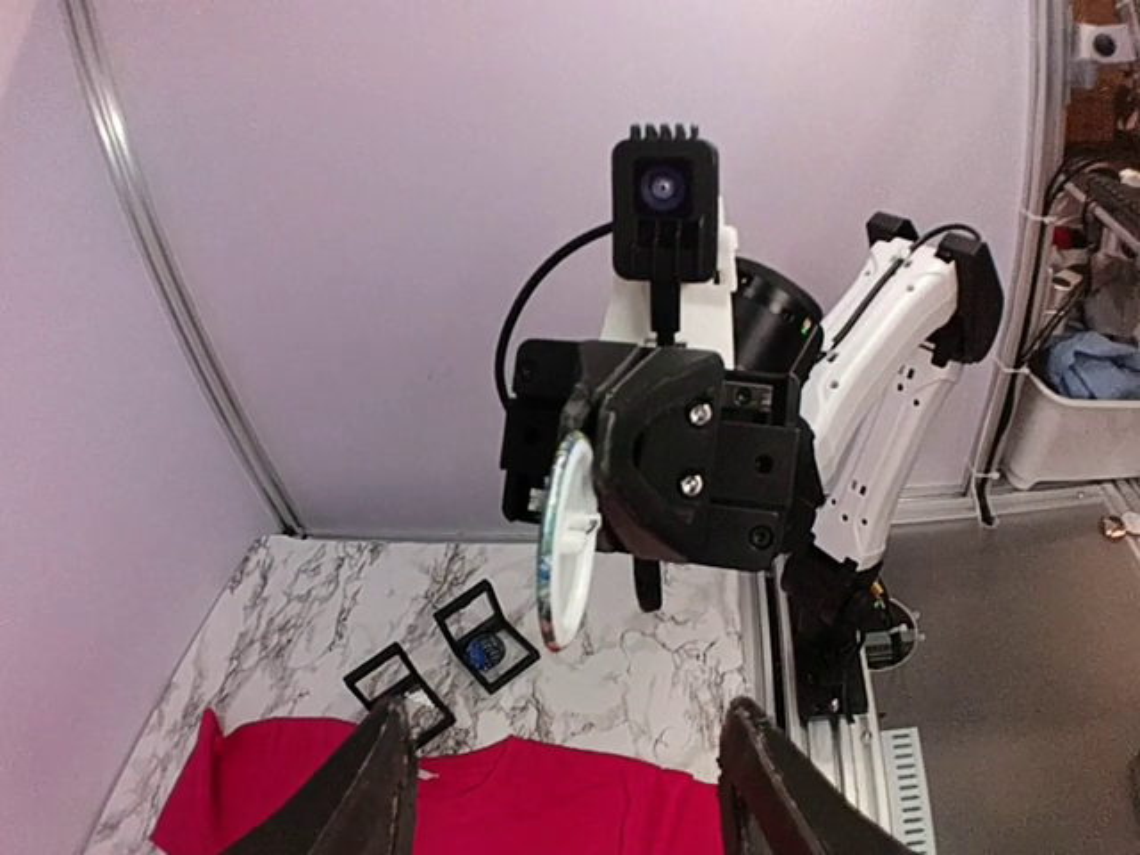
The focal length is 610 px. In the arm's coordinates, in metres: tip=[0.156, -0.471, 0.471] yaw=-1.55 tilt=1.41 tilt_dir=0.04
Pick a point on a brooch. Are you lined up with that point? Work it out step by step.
Brooch: pixel (567, 544)
Spot straight below the gripper: below the picture
Gap right in the picture ~ 0.003 m
Gap up in the picture ~ 0.032 m
Picture right, in the arm's axes = (cos(yaw), sin(yaw)) = (cos(-1.55), sin(-1.55)) = (0.021, -1.000)
Picture up, in the arm's axes = (-sin(yaw), cos(yaw)) = (1.000, 0.021)
Move = gap right * picture right + gap up * picture up = 0.003 * (0.021, -1.000) + 0.032 * (1.000, 0.021) = (0.032, -0.002) m
Goal = tip + move = (0.156, -0.471) + (0.032, -0.002) = (0.188, -0.473) m
Length of the move = sqrt(0.032**2 + (-0.002)**2) = 0.032 m
Lined up (within 0.02 m)? 0.032 >= 0.02, so no
